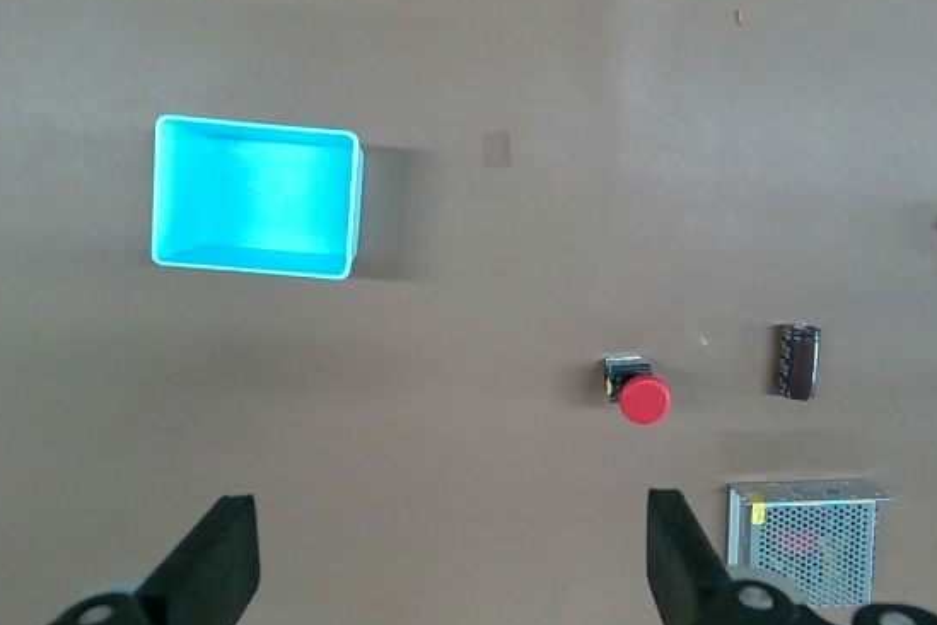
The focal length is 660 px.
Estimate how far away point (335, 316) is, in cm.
56.1
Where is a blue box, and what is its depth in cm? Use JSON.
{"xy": [248, 197], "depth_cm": 54.7}
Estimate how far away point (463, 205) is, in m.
0.556
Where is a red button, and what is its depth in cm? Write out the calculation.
Position in the image: (642, 398)
Endpoints: (627, 417), (663, 381)
Size in pixels = sqrt((663 - 627)^2 + (417 - 381)^2) = 51 px
Actual size: about 3.9 cm
Depth = focal length * actual size / size in pixels = 660 * 3.9 / 51 = 50.5 cm
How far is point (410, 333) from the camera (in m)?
0.565
